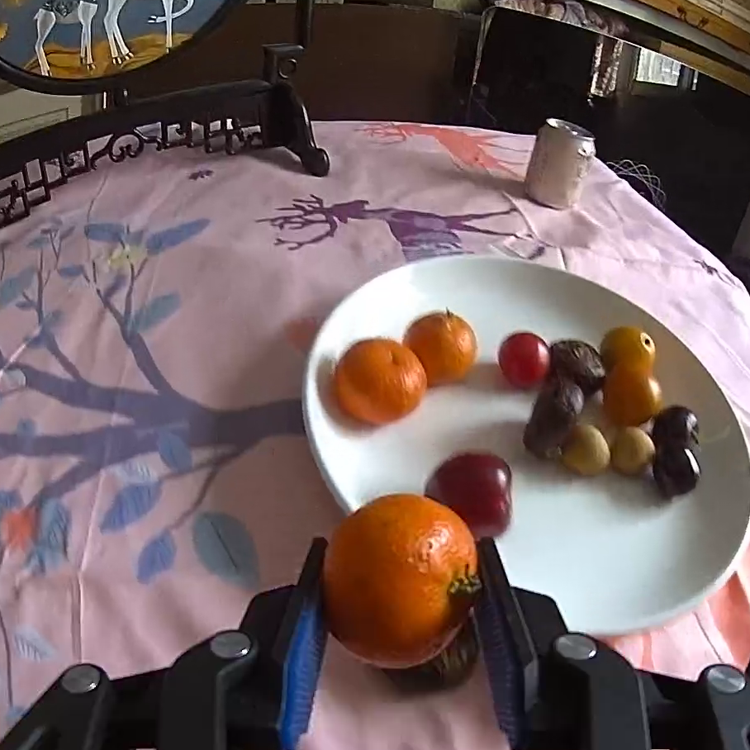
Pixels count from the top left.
**Question:** To place a cup beside the red tomato at pixel (522, 357) on the side away from the mandarin at pixel (402, 562), should it go right or left of the red tomato at pixel (522, 357) in the image?
**Answer:** right

**Question:** If the arm drove the camera straight at either of the mandarin at pixel (402, 562) or the red tomato at pixel (522, 357) at the same speed, which would leave more time to stop before impact?
**Answer:** the red tomato

**Question:** If I exchange the positions of the mandarin at pixel (402, 562) and the red tomato at pixel (522, 357), which way does the red tomato at pixel (522, 357) travel in this photo, right or left?
**Answer:** left

**Question:** If you convert top-origin pixel y to y-up coordinates using y' = height - y, which has the smaller y', the red tomato at pixel (522, 357) or the mandarin at pixel (402, 562)?
**Answer:** the mandarin

**Question:** Were the photo printed and hung upside down on a wall, which of the dark fruit at pixel (472, 483) or the red tomato at pixel (522, 357) would be seen nearer the floor?
**Answer:** the red tomato

**Question:** If the arm reached for the image centre instead of the white plate at pixel (623, 558), which way would it need to shift to reach the white plate at pixel (623, 558), left or right?
**Answer:** right

